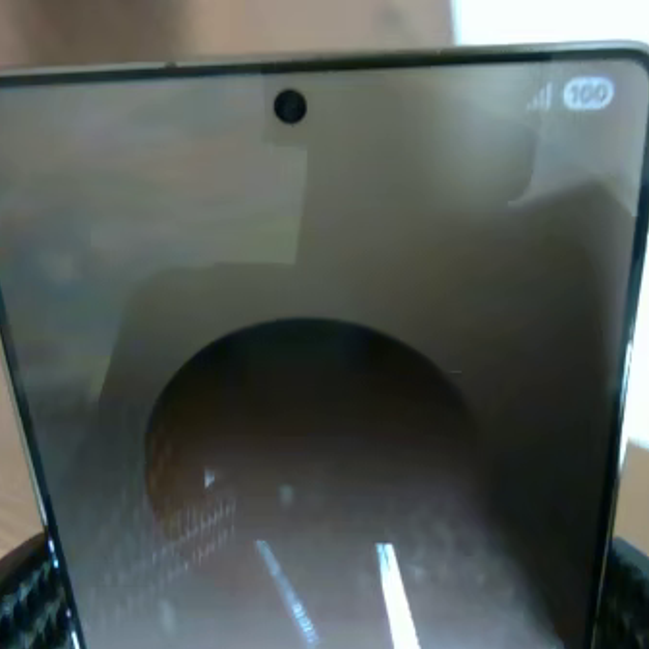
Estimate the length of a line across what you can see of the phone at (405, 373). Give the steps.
True size: about 7.8 cm
Edges: (11, 385), (627, 367)
Apparent size = sqrt((627 - 11)^2 + (385 - 367)^2) = 616 px
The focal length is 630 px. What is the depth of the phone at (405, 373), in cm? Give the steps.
Distance = focal length * true size / apparent size = 630 * 7.8 / 616 = 8.0 cm
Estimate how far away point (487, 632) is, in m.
0.094
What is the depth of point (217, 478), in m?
0.085
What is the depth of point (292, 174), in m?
0.072
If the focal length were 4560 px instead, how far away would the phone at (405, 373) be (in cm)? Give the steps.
Distance = focal length * true size / apparent size = 4560 * 7.8 / 616 = 57.7 cm
